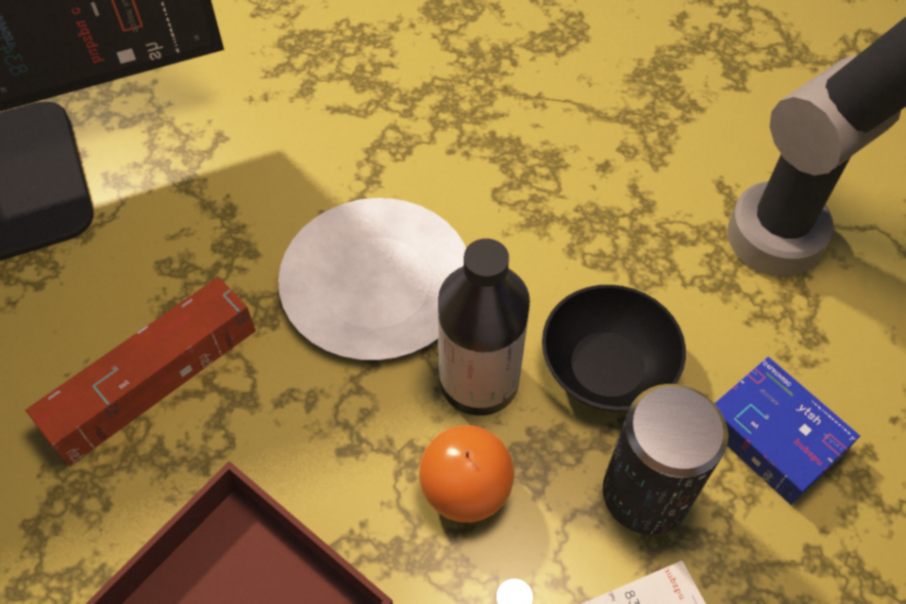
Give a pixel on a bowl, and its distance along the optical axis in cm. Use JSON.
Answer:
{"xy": [612, 345], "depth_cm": 78.7}

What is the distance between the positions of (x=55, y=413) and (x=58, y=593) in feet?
0.42

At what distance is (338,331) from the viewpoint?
78.6cm

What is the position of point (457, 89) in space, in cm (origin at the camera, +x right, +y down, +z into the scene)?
(0.4, -21.0, 94.4)

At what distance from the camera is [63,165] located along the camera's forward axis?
878 mm

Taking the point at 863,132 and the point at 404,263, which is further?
the point at 404,263

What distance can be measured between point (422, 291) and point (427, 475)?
0.19 meters

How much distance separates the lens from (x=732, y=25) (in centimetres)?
99.2

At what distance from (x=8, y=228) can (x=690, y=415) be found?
0.60m

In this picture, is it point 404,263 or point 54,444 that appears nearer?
point 54,444

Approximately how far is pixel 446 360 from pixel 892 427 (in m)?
0.36

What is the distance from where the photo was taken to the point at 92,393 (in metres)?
0.72

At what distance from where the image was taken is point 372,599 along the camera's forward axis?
26.42 inches

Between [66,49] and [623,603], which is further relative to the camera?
[66,49]

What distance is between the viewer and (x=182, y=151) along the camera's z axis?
2.954 ft

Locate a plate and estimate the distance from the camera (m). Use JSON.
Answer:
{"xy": [369, 277], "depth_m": 0.821}

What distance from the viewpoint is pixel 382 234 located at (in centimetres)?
84.4

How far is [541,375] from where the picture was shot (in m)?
0.78

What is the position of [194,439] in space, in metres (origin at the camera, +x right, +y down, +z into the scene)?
(-0.201, 0.107, 0.746)
